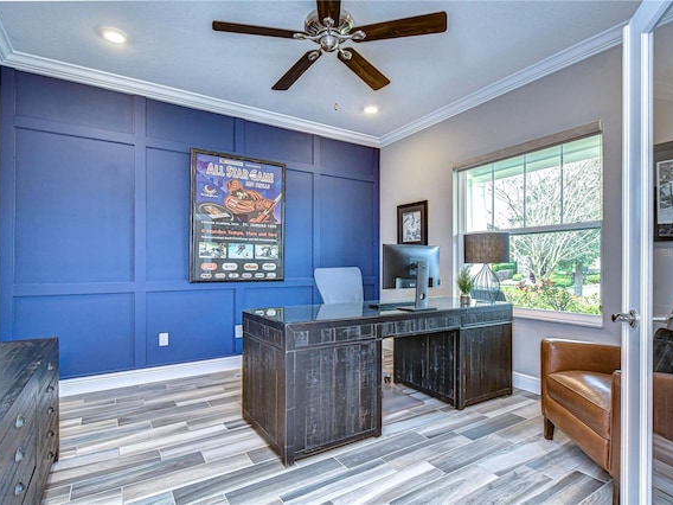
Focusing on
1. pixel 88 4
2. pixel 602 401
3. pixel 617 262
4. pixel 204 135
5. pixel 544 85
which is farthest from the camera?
pixel 204 135

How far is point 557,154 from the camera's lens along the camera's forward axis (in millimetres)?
3117

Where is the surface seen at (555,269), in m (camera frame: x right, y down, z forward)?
(1.85, 0.15, 3.14)

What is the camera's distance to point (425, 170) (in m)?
4.23

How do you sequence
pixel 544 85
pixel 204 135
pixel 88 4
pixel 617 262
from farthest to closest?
pixel 204 135 > pixel 544 85 > pixel 617 262 > pixel 88 4

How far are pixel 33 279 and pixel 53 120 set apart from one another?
4.41 ft

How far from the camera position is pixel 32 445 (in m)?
1.38

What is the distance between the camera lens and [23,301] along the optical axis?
287cm

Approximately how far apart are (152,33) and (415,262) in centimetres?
256

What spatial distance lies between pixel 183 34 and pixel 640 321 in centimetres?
314

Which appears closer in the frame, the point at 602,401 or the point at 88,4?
the point at 602,401

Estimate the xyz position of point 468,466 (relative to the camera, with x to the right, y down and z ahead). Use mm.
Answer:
(728, 1184, 2029)

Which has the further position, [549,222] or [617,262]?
[549,222]

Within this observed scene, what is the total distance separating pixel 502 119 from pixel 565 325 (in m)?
1.90

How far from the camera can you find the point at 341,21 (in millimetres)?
2123

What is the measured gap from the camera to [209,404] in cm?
285

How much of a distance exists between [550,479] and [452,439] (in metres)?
0.56

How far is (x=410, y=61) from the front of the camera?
2961 millimetres

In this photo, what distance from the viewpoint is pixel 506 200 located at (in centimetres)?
352

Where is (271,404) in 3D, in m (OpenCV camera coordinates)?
(-0.39, 0.91, 2.15)

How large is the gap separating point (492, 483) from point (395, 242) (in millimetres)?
3056

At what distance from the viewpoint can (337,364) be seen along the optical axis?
217 cm

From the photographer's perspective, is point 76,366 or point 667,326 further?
point 76,366
